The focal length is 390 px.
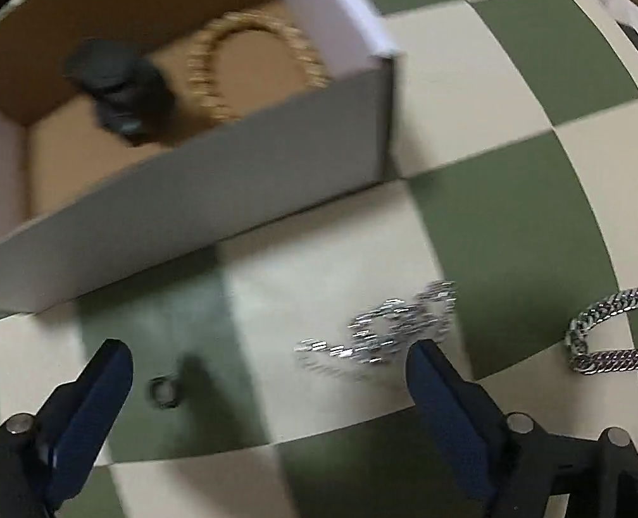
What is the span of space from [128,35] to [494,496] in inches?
8.76

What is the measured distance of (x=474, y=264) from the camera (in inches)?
5.31

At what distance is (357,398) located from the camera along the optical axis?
13.1cm

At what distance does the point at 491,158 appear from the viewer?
141 millimetres

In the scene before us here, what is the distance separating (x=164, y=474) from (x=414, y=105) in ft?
0.60

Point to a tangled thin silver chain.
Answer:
[390, 325]

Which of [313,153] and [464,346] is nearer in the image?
[313,153]

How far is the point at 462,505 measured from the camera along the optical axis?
0.12 m

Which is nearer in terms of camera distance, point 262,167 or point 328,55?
point 262,167

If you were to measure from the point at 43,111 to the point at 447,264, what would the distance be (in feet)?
0.72

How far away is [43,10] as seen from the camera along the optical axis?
114 millimetres

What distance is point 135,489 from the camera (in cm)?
13.1

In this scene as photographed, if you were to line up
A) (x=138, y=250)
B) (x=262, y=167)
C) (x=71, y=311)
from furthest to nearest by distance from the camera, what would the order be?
1. (x=71, y=311)
2. (x=138, y=250)
3. (x=262, y=167)

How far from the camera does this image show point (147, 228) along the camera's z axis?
11.1 cm

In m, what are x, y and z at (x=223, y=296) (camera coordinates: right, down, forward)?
(-0.036, 0.014, 0.143)

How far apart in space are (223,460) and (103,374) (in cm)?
6.7

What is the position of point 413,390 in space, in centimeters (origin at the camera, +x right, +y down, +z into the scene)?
(2.9, 4.0, 11.0)

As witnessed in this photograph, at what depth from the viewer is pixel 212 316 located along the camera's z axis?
5.58 inches

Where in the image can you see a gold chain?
(251, 59)

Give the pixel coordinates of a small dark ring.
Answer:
(162, 389)

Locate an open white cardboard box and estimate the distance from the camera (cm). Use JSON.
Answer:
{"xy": [162, 198], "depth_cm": 9.8}
